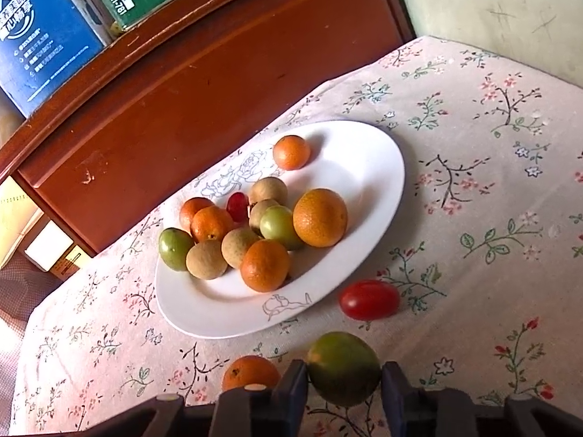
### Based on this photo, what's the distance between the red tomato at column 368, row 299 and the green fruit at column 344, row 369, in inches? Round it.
They're about 3 inches apart.

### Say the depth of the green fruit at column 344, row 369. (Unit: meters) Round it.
It's about 0.13 meters away.

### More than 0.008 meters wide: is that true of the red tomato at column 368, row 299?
yep

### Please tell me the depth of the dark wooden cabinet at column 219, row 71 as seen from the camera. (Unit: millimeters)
The depth is 341 millimeters.

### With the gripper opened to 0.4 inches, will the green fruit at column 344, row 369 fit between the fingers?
nope

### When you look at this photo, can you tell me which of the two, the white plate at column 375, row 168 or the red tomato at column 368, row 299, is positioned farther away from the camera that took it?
The white plate is the more distant one.

